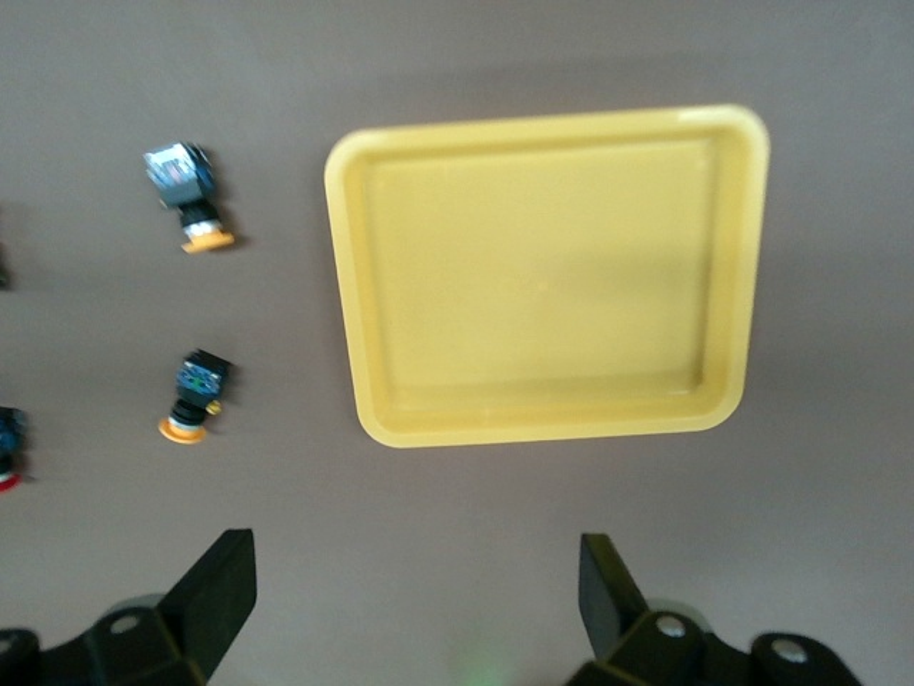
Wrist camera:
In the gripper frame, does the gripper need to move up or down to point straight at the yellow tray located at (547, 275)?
Up

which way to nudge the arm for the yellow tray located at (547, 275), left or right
Right

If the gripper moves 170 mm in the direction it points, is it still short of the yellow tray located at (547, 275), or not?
Yes

